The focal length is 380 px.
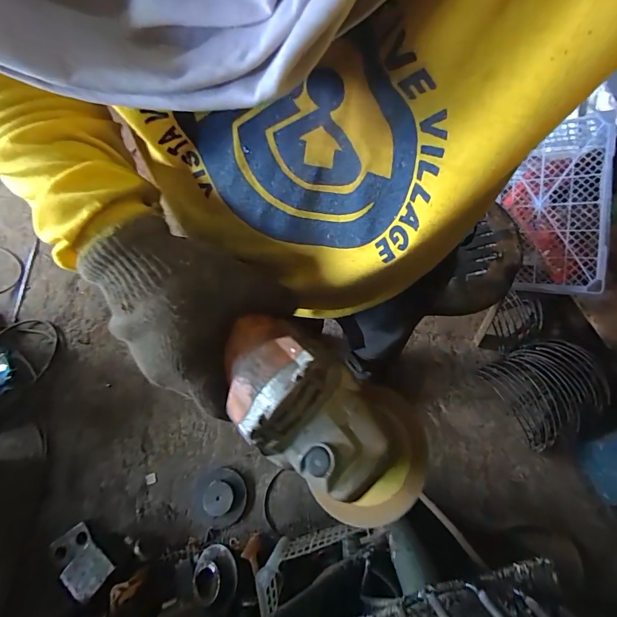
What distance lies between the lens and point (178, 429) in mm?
1184

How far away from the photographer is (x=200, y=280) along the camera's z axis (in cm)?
25.0

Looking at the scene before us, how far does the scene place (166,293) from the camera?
0.24 metres

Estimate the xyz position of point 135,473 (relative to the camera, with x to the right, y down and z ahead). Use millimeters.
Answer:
(-485, 464, 1147)

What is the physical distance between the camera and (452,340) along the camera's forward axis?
3.921 ft

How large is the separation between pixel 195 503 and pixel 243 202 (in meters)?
1.07

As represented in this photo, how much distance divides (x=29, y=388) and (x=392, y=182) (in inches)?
54.87

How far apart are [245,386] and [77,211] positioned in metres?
0.15

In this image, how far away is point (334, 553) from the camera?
37.85 inches

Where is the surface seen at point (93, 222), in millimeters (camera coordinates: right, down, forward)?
(-132, -54, 241)

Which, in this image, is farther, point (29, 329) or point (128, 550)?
point (29, 329)

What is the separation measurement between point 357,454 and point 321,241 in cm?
13.4

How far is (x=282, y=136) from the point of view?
0.703ft

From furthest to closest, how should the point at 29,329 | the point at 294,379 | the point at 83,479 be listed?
the point at 29,329, the point at 83,479, the point at 294,379

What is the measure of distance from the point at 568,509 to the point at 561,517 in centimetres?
3.2

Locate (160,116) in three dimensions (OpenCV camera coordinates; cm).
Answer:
(-8.2, -10.7, 21.1)

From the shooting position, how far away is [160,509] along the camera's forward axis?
3.651 feet

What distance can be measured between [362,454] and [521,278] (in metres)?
0.87

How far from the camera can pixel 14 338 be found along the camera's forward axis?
129.9 centimetres

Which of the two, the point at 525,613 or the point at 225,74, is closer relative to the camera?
the point at 225,74

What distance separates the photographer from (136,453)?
1.16 meters

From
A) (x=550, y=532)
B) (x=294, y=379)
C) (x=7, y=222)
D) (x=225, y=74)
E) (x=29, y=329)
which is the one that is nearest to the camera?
(x=225, y=74)

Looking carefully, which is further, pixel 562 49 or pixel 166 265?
pixel 166 265
